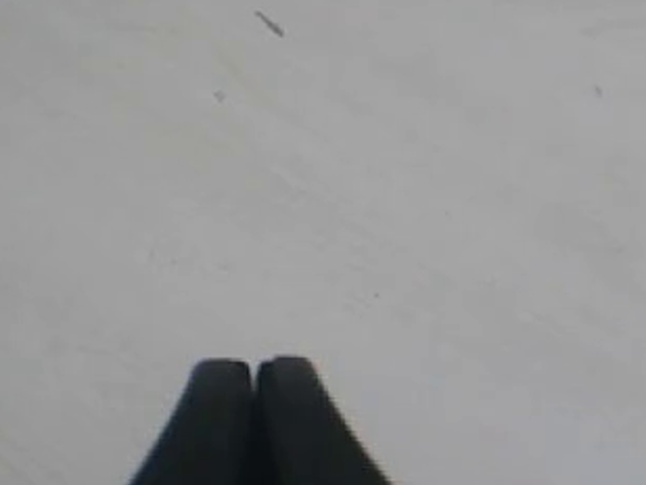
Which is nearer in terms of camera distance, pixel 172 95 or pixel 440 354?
pixel 440 354

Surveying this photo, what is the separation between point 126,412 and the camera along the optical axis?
372 millimetres

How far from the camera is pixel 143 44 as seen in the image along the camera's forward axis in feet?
1.261

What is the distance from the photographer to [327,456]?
94 millimetres

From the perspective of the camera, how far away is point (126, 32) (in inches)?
15.22

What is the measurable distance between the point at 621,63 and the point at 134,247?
0.593ft

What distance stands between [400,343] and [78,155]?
14.0cm

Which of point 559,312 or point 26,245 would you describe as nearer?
point 559,312

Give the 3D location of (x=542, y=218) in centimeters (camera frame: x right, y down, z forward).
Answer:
(7.1, -0.8, 34.5)

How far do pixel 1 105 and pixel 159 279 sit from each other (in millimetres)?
98

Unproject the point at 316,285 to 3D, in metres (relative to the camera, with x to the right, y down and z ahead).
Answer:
(-0.002, 0.015, 0.360)

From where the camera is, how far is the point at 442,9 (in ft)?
1.179

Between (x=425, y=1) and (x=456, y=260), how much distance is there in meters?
0.092

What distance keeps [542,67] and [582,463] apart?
0.127 meters

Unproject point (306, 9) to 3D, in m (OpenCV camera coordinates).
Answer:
(-0.006, -0.085, 0.371)

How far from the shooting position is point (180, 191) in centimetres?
37.5

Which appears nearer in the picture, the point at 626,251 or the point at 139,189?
the point at 626,251

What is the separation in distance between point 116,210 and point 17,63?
0.075m

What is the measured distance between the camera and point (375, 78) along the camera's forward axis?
362mm

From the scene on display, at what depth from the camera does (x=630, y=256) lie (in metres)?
0.338

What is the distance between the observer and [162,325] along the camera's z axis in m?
0.372
